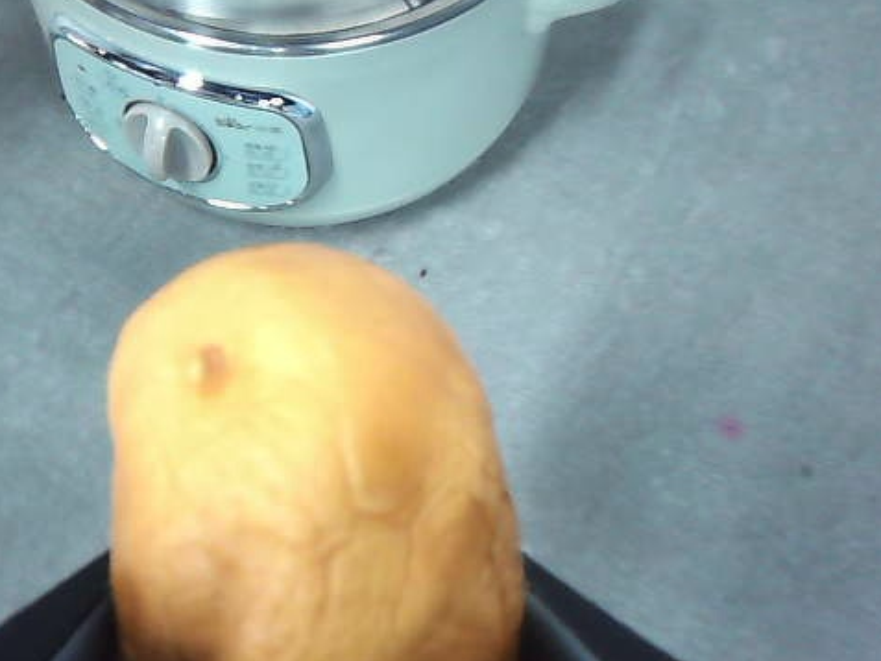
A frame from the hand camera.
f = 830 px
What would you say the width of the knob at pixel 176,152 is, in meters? Around 0.025 meters
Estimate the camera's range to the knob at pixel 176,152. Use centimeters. Around 34.2 centimeters
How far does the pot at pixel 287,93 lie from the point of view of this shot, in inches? Around 12.1 inches
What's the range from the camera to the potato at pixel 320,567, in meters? Around 0.084 meters
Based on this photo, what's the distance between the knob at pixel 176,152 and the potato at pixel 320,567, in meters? Around 0.290 meters
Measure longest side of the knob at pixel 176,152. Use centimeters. Around 3.9 centimeters
